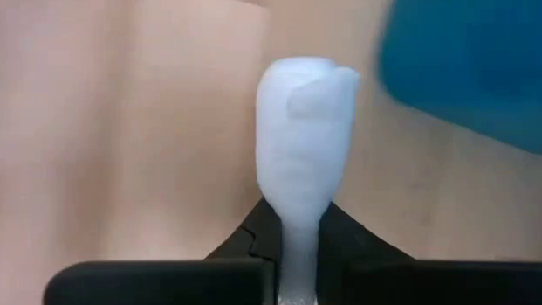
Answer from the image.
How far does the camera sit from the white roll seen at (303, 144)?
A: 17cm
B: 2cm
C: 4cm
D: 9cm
D
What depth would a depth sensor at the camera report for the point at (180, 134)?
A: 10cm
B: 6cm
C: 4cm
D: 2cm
A
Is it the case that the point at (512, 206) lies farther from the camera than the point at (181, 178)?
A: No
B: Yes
B
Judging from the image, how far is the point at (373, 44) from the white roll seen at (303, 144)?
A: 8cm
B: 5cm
B
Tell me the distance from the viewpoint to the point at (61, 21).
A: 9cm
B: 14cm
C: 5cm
A
